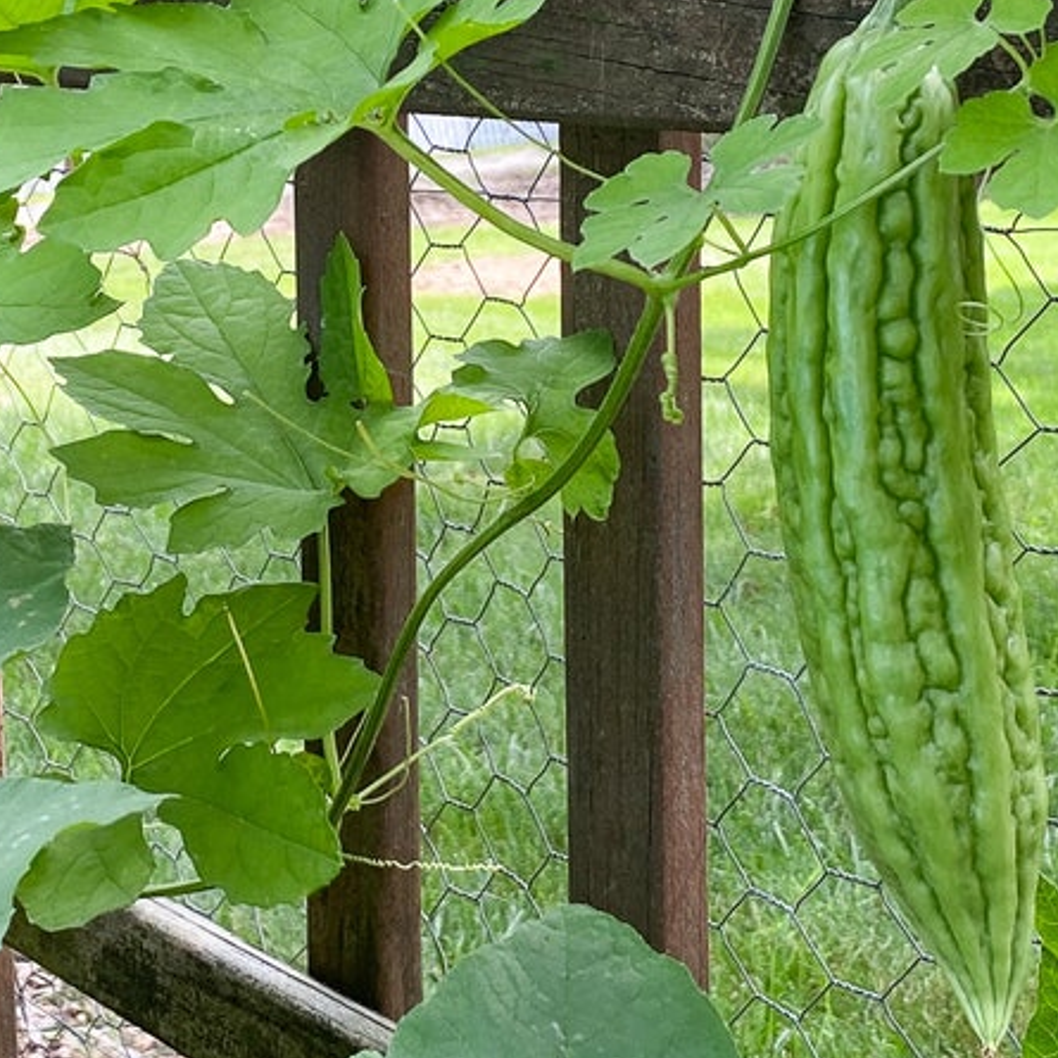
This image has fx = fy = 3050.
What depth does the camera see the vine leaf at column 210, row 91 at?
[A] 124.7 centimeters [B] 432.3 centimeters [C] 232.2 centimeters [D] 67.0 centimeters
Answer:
[D]
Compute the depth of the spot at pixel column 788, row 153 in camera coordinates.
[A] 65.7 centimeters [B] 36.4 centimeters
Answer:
[A]
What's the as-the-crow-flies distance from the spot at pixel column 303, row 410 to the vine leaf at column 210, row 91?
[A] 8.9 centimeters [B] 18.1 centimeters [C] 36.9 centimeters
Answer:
[B]
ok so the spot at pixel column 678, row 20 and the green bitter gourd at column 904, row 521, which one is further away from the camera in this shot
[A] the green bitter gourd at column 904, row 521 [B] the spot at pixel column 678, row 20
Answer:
[B]
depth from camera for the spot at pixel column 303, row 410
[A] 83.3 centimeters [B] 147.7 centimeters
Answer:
[A]
